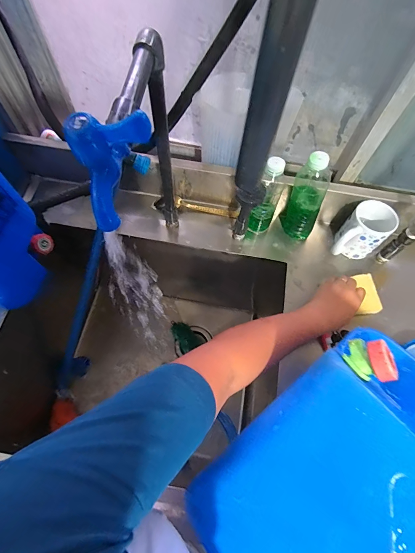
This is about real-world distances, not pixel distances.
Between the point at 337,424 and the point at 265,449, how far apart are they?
7.9 centimetres

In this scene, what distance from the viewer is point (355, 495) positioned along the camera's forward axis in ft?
0.866

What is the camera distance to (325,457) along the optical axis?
0.283 metres

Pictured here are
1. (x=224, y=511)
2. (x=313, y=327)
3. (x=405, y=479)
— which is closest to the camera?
(x=405, y=479)

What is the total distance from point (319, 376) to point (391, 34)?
1.811 ft

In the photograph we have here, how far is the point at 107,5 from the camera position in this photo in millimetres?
509

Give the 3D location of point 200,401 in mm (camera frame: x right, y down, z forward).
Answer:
(-7, 118, 275)

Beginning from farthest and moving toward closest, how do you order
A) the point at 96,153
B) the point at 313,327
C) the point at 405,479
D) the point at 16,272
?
the point at 16,272 > the point at 313,327 > the point at 405,479 > the point at 96,153

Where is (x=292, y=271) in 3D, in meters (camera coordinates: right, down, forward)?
(0.180, -0.010, 0.620)

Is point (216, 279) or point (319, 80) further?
point (216, 279)

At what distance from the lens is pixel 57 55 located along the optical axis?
0.567m

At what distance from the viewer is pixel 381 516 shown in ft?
0.823

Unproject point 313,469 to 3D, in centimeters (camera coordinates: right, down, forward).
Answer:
(10.4, 18.8, 28.5)

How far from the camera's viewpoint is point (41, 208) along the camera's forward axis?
0.576 metres

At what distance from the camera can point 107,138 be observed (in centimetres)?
21.0

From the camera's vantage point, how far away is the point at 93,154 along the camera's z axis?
0.727ft

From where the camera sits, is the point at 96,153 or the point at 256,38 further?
the point at 256,38

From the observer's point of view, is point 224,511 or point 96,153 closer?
point 96,153

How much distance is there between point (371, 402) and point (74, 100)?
0.783 m

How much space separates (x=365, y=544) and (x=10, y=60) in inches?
36.68

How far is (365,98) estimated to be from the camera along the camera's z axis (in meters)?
0.539

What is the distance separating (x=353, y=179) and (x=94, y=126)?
0.604 meters

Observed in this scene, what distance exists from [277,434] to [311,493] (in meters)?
0.056
